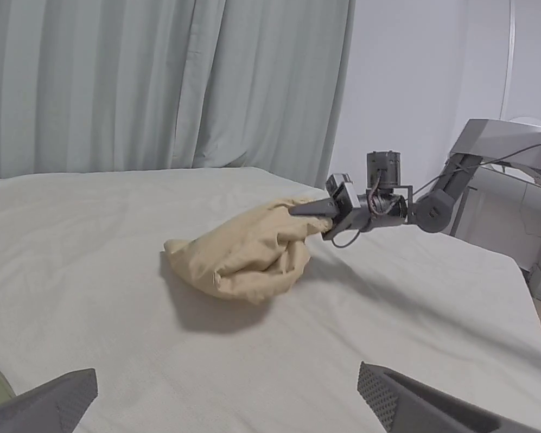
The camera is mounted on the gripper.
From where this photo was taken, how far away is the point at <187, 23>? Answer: 110.5 cm
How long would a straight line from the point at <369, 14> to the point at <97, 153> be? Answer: 219.5 cm
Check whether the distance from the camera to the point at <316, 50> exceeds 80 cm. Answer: yes
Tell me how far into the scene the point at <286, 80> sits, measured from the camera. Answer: 167.8 cm
